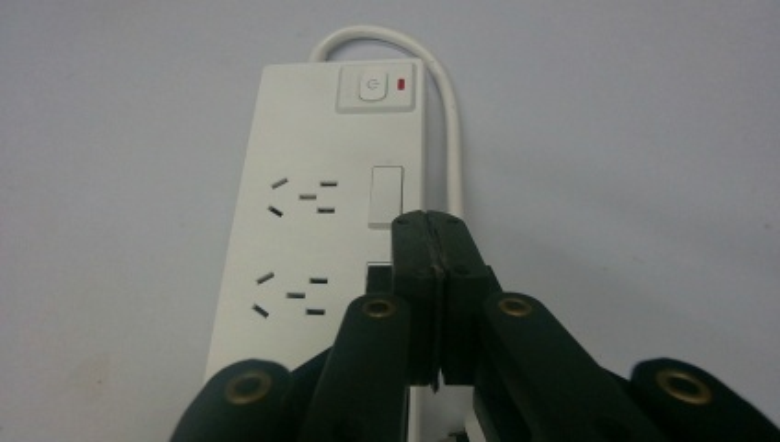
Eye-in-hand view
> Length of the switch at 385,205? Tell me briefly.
Lengthwise, the switch at 385,205 comes in at around 2.8 centimetres.
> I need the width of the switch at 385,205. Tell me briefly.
The real width of the switch at 385,205 is roughly 1.4 centimetres.
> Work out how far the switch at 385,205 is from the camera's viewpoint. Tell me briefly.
The range from the camera to the switch at 385,205 is 17.2 centimetres.
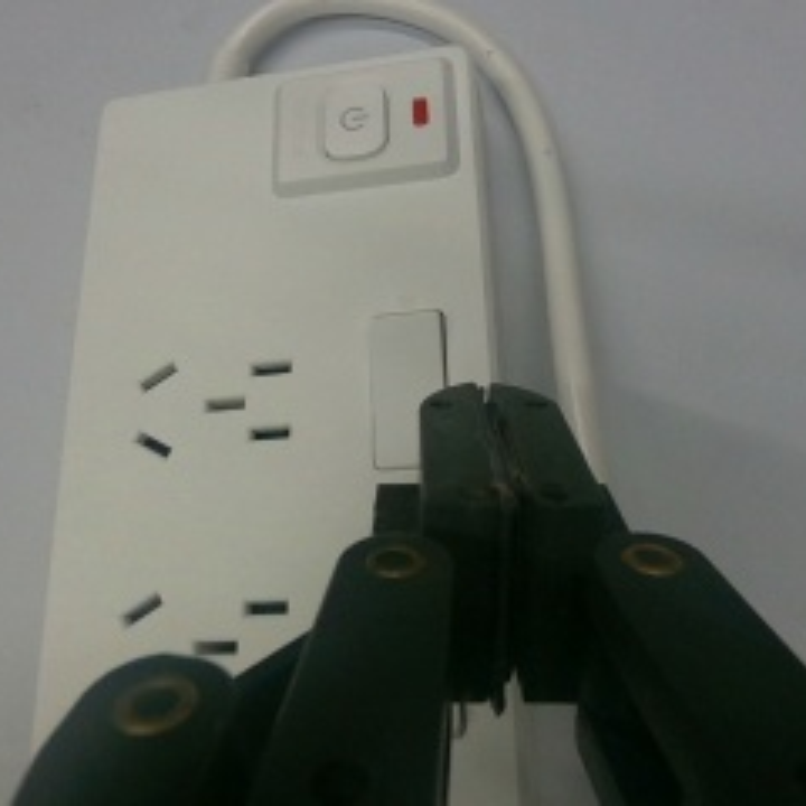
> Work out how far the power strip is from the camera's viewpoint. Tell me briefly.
The range from the camera to the power strip is 14.1 centimetres.
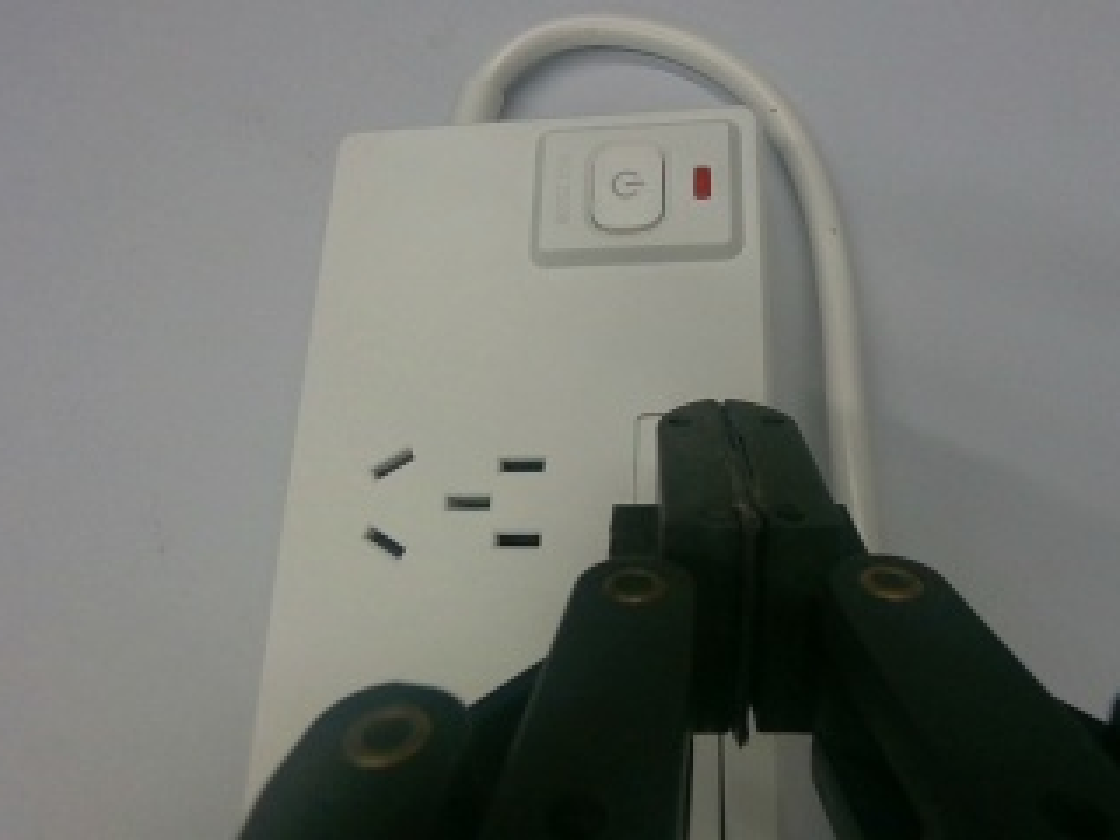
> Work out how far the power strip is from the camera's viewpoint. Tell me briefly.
The range from the camera to the power strip is 13.7 centimetres.
